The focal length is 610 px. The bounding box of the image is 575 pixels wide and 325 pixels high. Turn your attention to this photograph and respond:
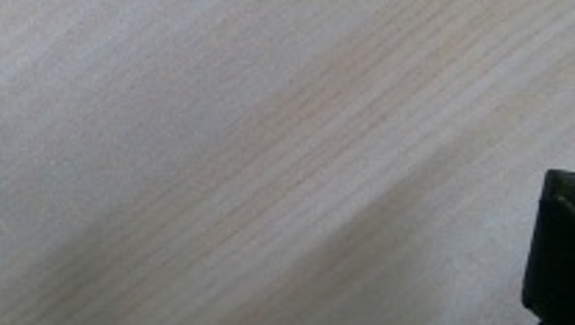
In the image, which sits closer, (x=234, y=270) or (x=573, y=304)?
(x=573, y=304)

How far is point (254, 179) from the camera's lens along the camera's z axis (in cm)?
12.4

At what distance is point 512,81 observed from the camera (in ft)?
0.44

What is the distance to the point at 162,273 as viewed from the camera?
0.387 feet

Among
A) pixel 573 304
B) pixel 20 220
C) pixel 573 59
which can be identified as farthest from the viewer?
pixel 573 59

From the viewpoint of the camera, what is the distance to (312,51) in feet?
0.43

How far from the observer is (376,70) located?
13.1cm

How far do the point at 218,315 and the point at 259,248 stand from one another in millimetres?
15

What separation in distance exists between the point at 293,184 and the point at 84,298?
48mm

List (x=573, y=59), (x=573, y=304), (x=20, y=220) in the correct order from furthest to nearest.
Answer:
(x=573, y=59)
(x=20, y=220)
(x=573, y=304)

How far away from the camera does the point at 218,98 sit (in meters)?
0.13

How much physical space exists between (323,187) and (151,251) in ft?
0.12

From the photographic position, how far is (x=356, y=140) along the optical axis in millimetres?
128

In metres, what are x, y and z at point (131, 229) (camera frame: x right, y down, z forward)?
(-0.031, 0.013, 0.118)

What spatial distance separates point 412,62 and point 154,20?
0.06 m

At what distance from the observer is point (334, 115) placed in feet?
0.42

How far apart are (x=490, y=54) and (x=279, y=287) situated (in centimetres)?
6.6

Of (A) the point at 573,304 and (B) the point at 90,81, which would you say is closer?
(A) the point at 573,304

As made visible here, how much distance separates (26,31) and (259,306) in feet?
0.25

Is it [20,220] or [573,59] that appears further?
[573,59]

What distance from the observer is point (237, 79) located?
0.13 metres

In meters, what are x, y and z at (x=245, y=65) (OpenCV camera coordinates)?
(-0.009, -0.021, 0.128)

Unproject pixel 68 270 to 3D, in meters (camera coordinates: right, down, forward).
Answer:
(-0.044, 0.022, 0.115)
